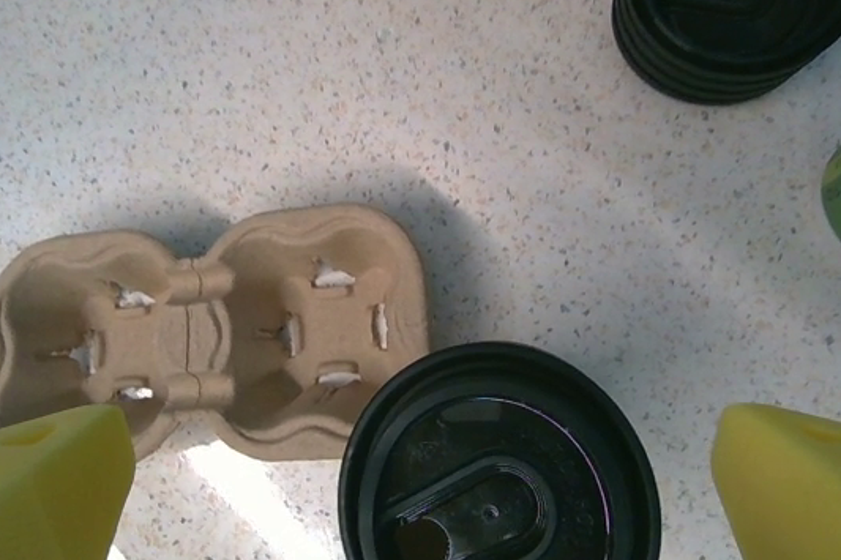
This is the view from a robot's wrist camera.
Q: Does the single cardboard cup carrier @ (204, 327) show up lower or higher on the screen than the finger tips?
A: higher
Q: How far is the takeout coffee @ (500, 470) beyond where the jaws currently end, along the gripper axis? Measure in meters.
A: 0.048 m
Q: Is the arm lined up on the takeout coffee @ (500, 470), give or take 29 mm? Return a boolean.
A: false
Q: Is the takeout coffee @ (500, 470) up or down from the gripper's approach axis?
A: down
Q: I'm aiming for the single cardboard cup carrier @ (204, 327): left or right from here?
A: left
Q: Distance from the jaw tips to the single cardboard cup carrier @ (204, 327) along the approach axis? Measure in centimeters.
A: 14.9 cm
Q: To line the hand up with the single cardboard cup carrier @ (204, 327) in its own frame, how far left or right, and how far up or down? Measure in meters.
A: left by 0.092 m, down by 0.094 m
